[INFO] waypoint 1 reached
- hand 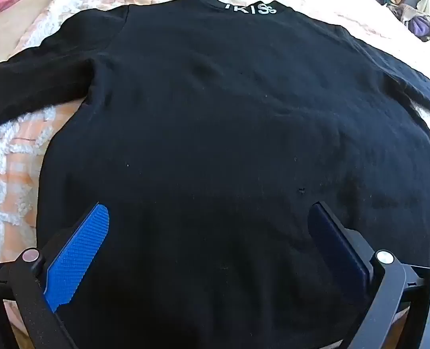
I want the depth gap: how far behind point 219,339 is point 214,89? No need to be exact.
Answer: 9 centimetres behind.
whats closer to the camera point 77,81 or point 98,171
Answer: Going with point 98,171.
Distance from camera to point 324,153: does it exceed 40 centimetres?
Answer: No
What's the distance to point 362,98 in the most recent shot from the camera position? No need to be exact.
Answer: Close to 25 centimetres.
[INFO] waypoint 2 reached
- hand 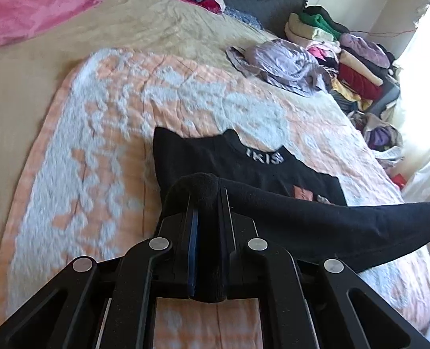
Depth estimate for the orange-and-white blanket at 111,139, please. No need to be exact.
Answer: The camera is 32 centimetres from the orange-and-white blanket at 111,139.
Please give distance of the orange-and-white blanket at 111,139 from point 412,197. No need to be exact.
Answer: roughly 193 centimetres
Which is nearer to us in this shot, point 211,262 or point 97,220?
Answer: Point 211,262, I think.
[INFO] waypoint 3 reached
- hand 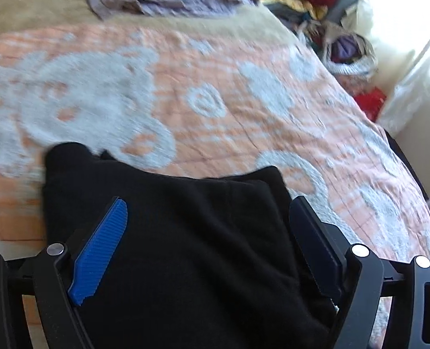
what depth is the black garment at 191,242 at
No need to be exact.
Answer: 18 centimetres or so.
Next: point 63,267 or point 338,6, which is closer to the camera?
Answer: Should be point 63,267.
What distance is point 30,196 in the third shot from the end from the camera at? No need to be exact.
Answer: 15 centimetres from the camera.
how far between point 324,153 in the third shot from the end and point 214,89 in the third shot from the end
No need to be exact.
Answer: It's about 11 centimetres.
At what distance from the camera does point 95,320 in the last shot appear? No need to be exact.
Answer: It's roughly 13 centimetres from the lens.
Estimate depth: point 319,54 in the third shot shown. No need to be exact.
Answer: About 118 centimetres.
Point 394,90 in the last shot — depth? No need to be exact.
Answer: About 112 centimetres from the camera.
